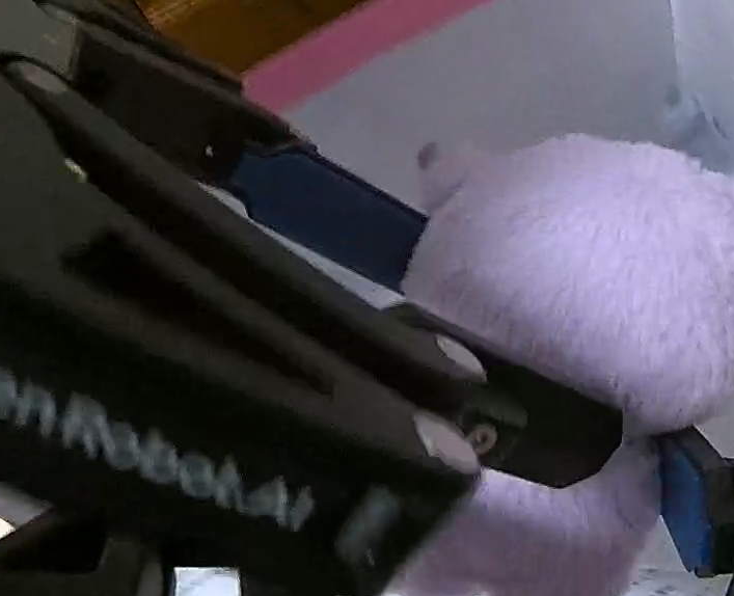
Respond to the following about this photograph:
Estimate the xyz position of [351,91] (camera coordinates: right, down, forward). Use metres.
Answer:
(-0.005, -0.053, 0.197)

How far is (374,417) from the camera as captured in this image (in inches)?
2.59

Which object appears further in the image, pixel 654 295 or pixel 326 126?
pixel 326 126

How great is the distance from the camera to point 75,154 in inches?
3.15

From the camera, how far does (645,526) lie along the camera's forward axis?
130 mm

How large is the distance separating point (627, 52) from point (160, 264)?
19.7 cm

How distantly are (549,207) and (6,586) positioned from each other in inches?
4.40

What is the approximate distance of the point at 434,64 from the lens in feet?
0.655

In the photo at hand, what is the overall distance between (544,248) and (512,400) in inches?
1.59

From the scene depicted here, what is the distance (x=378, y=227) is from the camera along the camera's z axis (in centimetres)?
16.7

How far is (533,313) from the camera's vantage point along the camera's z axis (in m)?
0.134

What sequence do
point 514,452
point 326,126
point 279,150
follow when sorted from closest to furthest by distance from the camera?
point 514,452
point 279,150
point 326,126

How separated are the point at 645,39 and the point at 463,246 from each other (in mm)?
116

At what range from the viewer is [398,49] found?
7.56 inches

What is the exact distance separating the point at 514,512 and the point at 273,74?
12.0 centimetres

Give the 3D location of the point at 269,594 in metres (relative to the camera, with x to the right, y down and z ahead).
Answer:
(-0.011, 0.030, 0.075)

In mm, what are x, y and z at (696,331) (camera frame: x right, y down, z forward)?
(56, 6, 124)

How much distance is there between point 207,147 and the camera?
0.149 meters

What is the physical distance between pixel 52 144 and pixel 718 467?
10.2 centimetres

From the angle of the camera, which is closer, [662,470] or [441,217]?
[662,470]

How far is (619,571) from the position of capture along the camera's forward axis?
0.428 ft

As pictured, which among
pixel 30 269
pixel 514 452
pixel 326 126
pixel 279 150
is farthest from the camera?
pixel 326 126

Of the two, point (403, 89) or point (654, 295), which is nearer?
point (654, 295)
